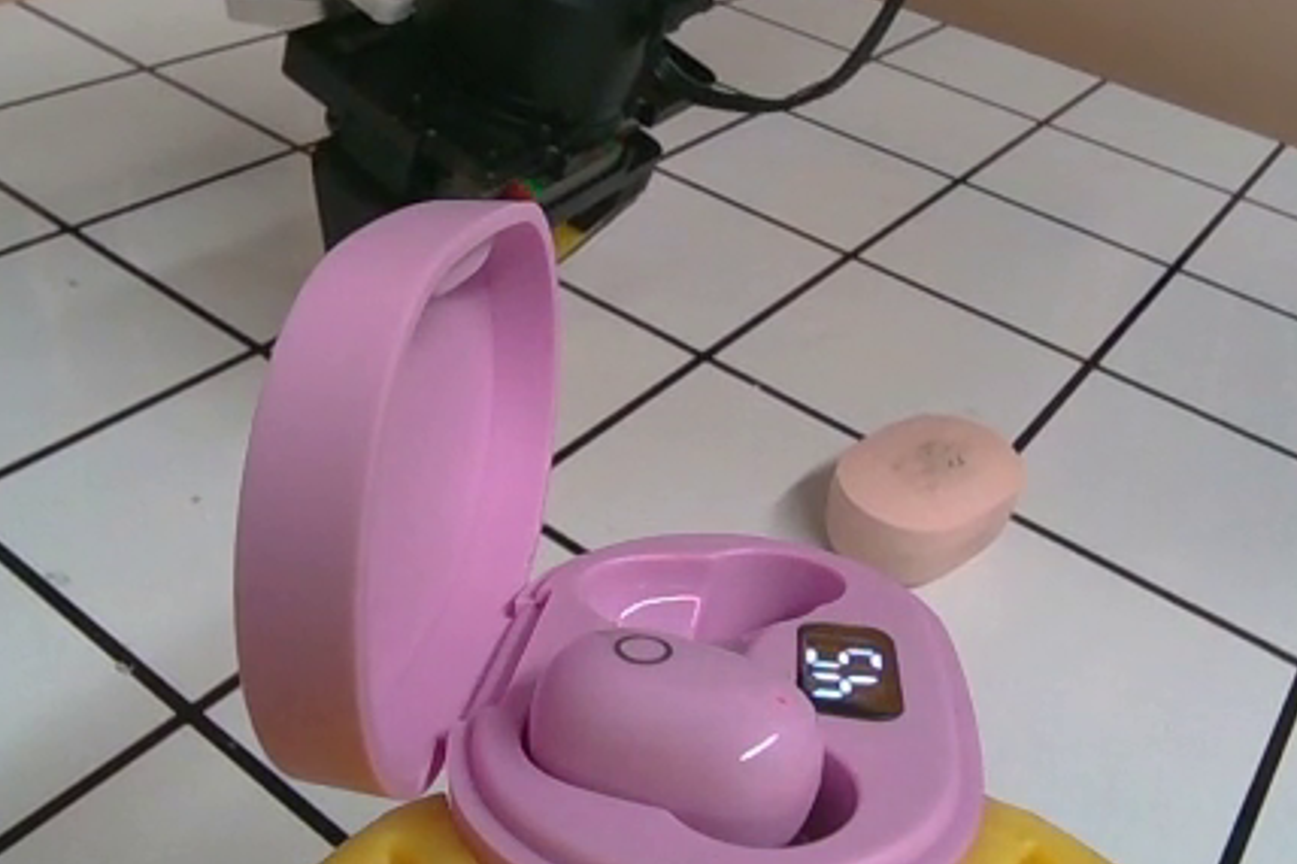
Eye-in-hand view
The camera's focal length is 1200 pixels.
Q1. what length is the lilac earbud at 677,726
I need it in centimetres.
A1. around 2.0 cm

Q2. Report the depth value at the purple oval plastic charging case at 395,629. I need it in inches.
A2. around 3.8 in

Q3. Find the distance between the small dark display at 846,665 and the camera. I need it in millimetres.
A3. around 99 mm

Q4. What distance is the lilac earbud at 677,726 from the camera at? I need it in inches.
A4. around 3.2 in

